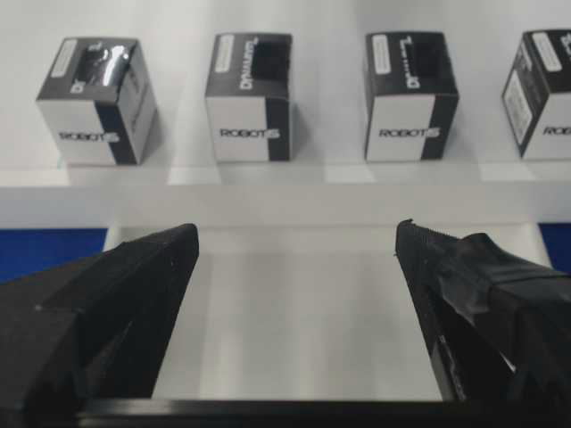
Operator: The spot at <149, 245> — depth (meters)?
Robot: 0.126 m
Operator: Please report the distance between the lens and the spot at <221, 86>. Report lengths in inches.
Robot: 13.0 in
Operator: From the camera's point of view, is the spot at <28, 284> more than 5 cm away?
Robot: yes
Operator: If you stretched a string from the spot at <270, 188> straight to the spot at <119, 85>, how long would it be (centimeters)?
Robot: 10.7 cm
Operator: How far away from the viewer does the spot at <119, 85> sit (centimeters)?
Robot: 33.1 cm
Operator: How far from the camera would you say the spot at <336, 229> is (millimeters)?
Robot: 399 mm
